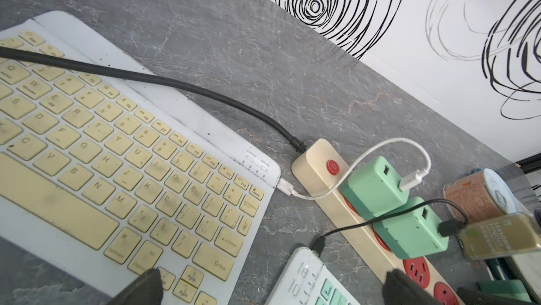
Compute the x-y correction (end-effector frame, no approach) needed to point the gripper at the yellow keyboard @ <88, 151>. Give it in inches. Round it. left 5 and up 0
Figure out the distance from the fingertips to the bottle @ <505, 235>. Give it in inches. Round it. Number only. 14
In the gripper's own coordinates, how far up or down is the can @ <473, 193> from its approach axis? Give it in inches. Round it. down 5
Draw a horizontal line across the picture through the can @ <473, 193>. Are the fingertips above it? no
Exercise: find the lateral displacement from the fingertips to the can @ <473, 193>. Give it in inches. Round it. right 12
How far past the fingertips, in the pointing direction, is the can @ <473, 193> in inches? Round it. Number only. 8
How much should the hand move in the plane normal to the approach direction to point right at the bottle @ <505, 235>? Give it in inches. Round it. right 12 and down 6
